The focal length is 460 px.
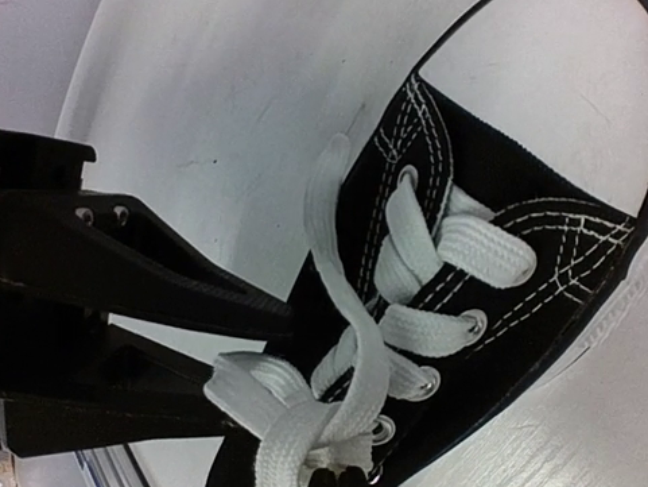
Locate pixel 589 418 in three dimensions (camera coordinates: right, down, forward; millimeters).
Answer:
(75, 50, 110)

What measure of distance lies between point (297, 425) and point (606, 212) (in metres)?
0.076

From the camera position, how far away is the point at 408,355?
0.098 metres

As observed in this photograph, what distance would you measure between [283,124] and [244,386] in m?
0.131

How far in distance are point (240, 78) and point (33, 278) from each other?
166 millimetres

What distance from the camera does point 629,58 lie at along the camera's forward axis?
0.075 meters

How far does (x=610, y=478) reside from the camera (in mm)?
103

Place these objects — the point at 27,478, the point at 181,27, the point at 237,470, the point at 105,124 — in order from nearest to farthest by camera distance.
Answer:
the point at 237,470 < the point at 181,27 < the point at 105,124 < the point at 27,478

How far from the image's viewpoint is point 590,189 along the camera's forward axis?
80 millimetres

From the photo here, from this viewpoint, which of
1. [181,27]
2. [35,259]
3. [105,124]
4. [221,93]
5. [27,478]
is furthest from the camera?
[27,478]

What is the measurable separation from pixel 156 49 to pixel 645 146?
12.82 inches

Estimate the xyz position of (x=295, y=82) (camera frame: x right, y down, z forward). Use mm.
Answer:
(-13, -72, 202)

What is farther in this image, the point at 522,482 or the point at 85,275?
the point at 522,482

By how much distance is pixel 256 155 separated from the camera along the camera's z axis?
21.7cm

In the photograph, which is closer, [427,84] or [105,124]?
[427,84]

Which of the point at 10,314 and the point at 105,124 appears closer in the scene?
the point at 10,314

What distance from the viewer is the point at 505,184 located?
91mm

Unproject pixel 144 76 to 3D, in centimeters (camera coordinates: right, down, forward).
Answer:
(-13.6, -12.6, 32.0)

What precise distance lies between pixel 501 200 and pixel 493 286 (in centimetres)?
1.8

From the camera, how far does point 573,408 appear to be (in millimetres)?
114

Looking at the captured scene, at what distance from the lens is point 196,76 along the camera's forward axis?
0.265 m

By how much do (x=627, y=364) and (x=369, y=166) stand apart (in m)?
0.092

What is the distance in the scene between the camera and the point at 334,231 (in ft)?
0.453
